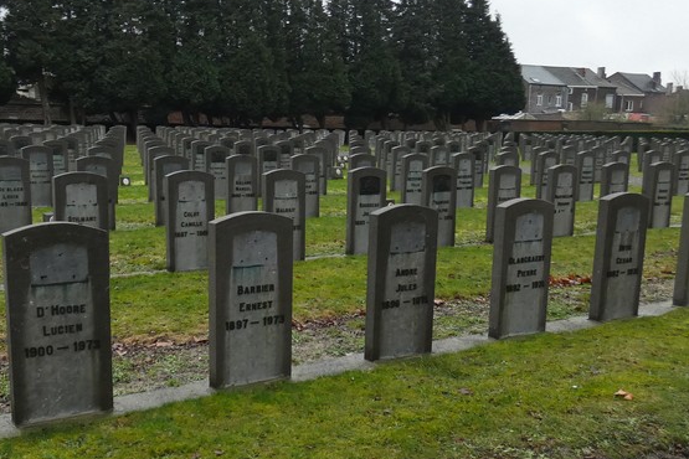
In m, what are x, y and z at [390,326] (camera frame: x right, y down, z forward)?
(0.42, 0.92, 7.11)

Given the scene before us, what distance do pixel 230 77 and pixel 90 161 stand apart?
34.6 m

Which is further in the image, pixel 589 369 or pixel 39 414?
pixel 589 369

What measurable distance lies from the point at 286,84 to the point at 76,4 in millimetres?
14332

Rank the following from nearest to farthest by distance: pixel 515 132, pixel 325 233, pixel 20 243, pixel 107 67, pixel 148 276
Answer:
pixel 20 243, pixel 148 276, pixel 325 233, pixel 107 67, pixel 515 132

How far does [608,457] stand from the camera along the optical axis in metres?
5.45

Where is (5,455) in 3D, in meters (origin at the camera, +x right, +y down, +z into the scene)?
(-2.25, 1.51, 4.64)

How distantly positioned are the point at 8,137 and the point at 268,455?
23.5 m

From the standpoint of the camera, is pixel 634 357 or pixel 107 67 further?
pixel 107 67

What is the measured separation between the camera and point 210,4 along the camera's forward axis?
48.0 meters

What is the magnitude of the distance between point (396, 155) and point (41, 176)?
390 inches

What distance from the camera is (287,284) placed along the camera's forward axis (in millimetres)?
6383

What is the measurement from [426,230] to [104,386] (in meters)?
3.36

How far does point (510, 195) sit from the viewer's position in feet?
50.7

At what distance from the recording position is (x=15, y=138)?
20.7 metres

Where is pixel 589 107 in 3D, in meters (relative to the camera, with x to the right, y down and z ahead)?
(22.07, -11.14, 72.31)

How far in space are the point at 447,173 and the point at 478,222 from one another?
3.54 m

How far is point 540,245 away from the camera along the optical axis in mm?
8246

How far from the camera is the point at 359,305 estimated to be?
30.6 ft

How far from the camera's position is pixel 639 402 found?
636cm

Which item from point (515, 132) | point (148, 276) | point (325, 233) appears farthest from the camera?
point (515, 132)

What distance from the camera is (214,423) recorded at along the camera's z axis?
537cm

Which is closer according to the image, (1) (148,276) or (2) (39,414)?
(2) (39,414)
